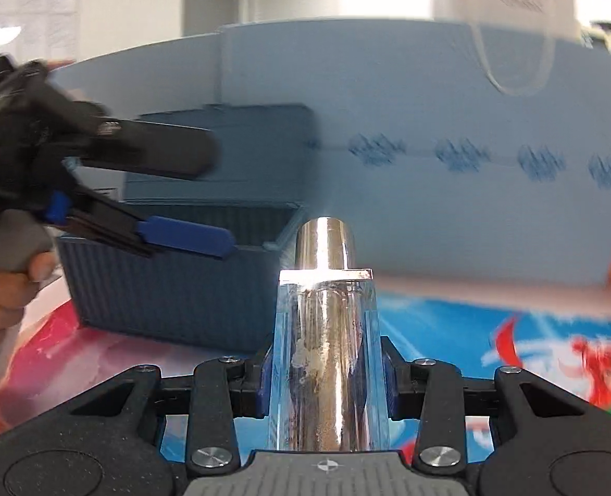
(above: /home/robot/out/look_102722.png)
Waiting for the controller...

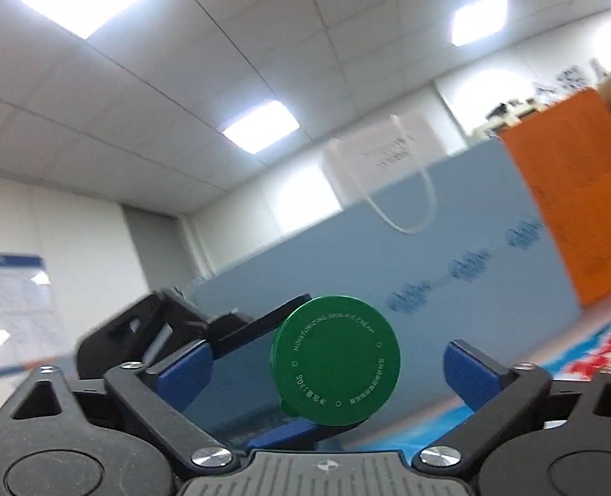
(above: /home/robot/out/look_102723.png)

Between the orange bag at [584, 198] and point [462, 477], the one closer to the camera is point [462, 477].
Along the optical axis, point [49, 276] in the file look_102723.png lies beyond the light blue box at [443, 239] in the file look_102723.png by 190.7 cm.
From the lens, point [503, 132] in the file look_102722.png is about 33.2 cm away.
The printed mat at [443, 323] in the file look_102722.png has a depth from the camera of 32.3 cm.
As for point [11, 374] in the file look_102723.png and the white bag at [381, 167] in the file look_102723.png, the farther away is point [11, 374] in the file look_102723.png.
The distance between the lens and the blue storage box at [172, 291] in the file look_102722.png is 28.3 cm.
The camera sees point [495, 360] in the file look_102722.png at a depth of 26.9 cm.
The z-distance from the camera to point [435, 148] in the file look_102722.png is 35.6 cm.
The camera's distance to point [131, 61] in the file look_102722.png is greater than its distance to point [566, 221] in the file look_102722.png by 6.7 cm.
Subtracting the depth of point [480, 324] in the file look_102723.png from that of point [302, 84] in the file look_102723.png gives 268.0 cm.
